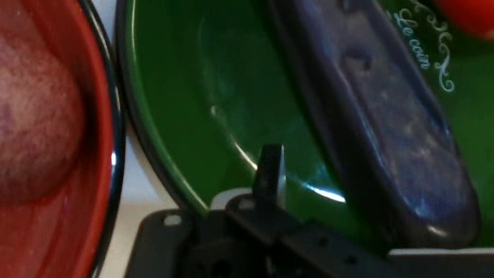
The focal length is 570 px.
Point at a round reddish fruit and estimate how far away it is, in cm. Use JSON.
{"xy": [41, 98], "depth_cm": 19.3}
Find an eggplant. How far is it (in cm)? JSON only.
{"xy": [396, 160], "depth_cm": 21.2}
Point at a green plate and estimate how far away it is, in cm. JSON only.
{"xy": [211, 89], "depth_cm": 24.4}
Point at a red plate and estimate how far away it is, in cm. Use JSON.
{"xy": [55, 235], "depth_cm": 22.3}
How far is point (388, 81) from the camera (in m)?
0.218
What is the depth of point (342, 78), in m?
0.218
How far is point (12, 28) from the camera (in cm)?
23.4
